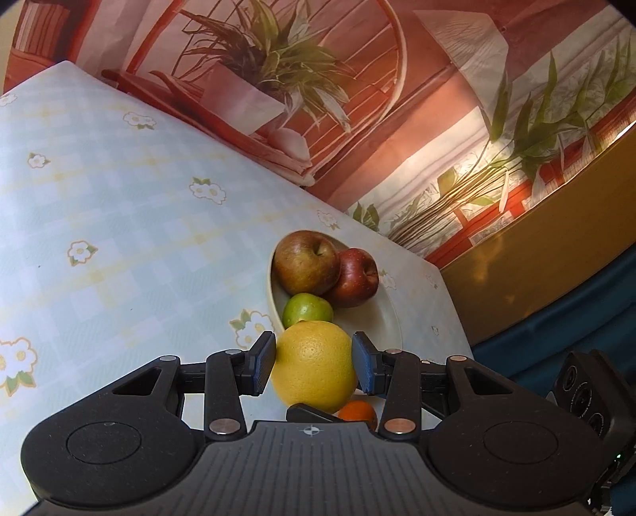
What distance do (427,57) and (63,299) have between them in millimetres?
558

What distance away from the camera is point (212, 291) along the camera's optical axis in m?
0.246

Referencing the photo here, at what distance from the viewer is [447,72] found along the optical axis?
0.388 m

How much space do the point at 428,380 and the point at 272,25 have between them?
1.536ft

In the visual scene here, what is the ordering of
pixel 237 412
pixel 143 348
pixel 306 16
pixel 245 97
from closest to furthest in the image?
pixel 237 412
pixel 143 348
pixel 306 16
pixel 245 97

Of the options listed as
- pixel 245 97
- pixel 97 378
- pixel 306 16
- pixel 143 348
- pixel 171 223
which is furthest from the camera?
pixel 245 97

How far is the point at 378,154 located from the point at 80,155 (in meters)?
0.495

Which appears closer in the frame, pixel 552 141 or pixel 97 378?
pixel 97 378

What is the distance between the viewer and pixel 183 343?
203 millimetres

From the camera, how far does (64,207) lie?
17.8cm

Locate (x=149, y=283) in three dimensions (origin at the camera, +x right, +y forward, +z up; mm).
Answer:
(-127, 209, -12)

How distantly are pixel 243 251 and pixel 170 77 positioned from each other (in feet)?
1.140

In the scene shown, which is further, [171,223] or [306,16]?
[306,16]

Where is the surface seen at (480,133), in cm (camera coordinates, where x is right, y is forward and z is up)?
(34.4, 49.1, 27.4)

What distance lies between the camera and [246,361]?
0.339ft

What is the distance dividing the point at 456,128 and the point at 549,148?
0.286m

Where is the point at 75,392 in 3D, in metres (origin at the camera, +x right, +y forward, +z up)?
(-0.147, 0.129, -0.077)

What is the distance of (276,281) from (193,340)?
0.097m

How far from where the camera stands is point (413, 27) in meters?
0.325

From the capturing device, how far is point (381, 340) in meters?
0.355

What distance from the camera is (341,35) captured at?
344mm

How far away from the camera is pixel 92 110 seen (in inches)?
9.45

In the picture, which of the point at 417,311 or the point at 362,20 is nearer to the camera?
the point at 362,20
